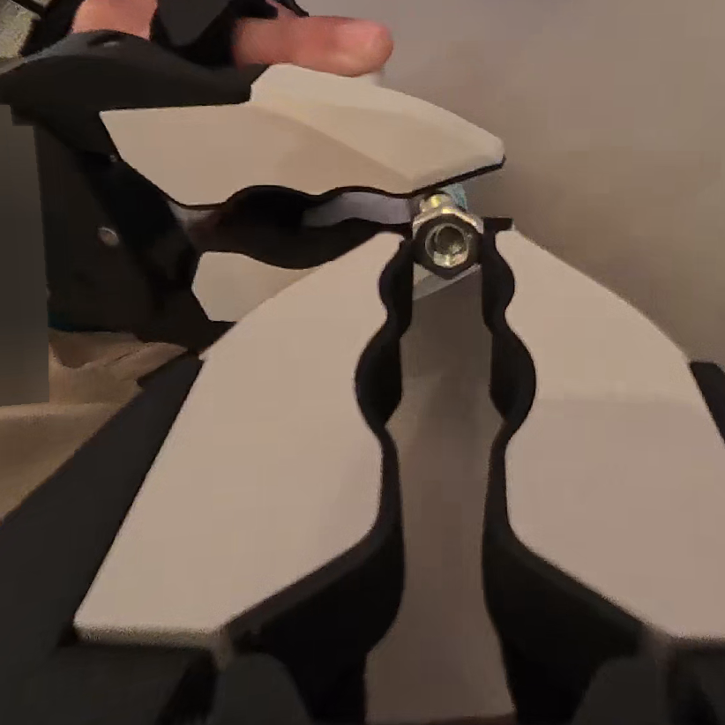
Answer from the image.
[request] Not the pixel distance, the real one: how far is the spot at pixel (622,4) from the spot at pixel (262,401)? Tell me briefly.
[reply] Roughly 23.4 cm.
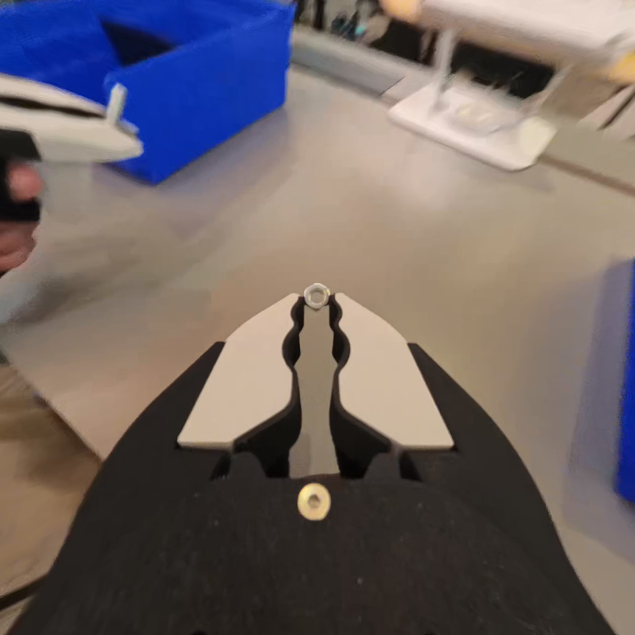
[request] Not the pixel distance, the real one: how far is the spot at pixel (238,347) from the spot at pixel (37,512)? Tell me briefly.
[reply] Roughly 20.6 cm.
